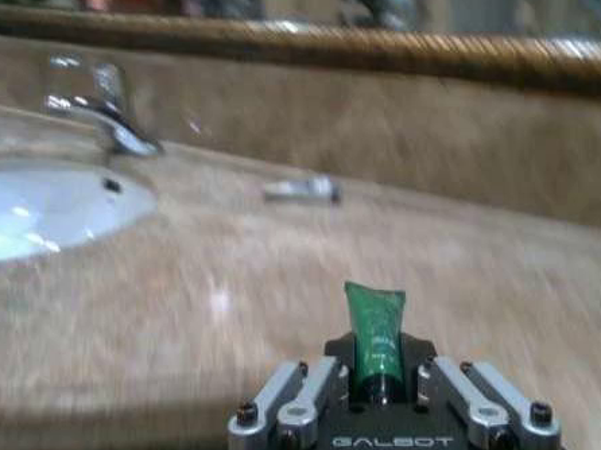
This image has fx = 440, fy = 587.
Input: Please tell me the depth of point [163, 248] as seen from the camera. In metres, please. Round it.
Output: 0.51 metres
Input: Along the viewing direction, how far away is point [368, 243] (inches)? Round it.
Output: 20 inches
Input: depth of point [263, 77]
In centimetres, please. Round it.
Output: 73 centimetres
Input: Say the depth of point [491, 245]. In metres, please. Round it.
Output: 0.51 metres
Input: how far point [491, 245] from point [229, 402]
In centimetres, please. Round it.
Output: 35 centimetres
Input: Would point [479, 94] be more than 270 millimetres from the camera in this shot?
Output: Yes
